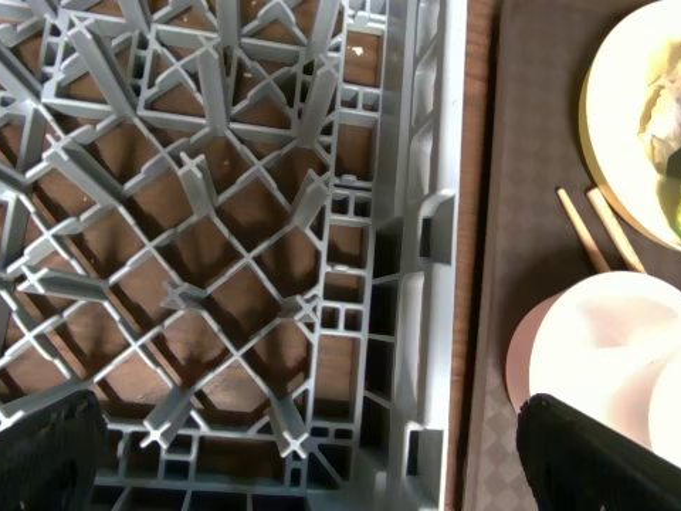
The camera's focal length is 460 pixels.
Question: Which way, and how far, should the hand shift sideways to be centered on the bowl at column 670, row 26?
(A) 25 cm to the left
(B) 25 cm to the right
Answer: (B) 25 cm to the right

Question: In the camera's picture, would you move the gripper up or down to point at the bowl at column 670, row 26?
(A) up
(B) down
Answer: (A) up

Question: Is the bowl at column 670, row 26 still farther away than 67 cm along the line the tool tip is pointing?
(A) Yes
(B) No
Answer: (B) No

